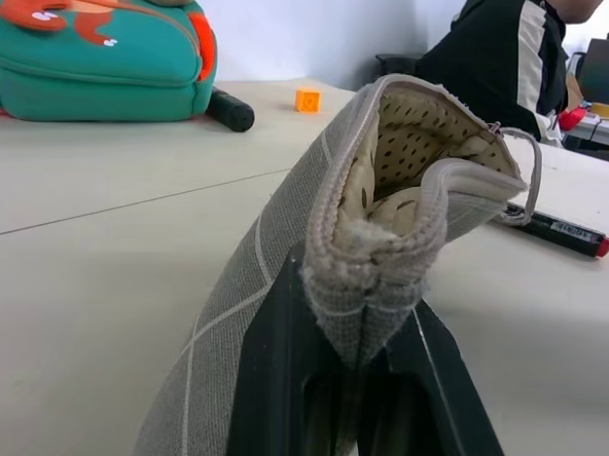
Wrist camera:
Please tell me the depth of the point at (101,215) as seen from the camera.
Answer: 27.1 centimeters
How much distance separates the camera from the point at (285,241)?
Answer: 11.1 centimeters
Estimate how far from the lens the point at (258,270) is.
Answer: 11.2 centimeters
